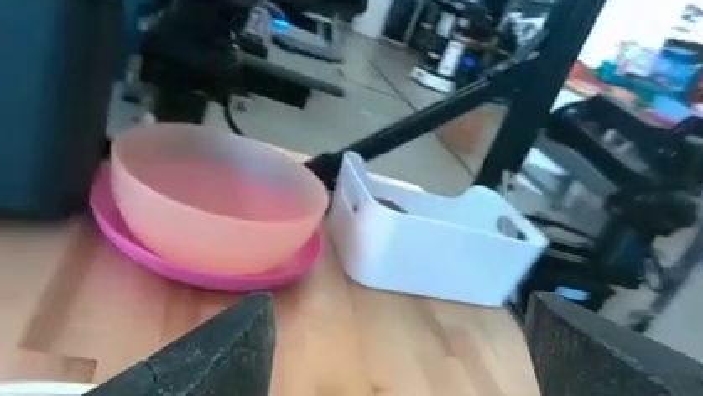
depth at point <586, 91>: 2689 mm
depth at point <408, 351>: 420 mm
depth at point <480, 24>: 5076 mm
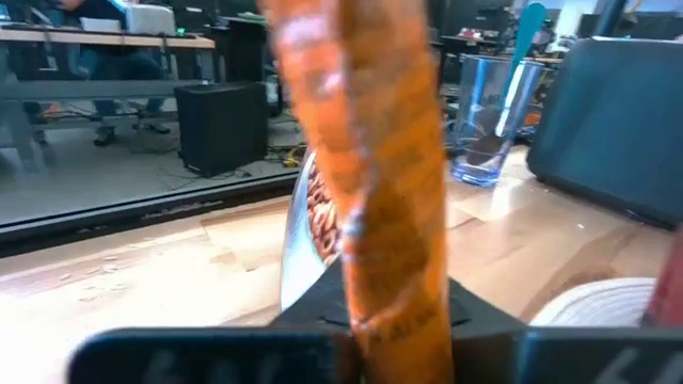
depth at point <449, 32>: 4174 mm
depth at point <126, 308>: 210 mm
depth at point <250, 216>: 322 mm
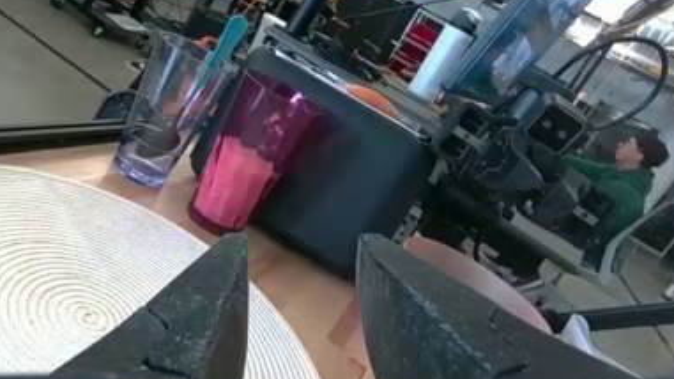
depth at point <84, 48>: 3619 mm
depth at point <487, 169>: 591 mm
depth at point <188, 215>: 574 mm
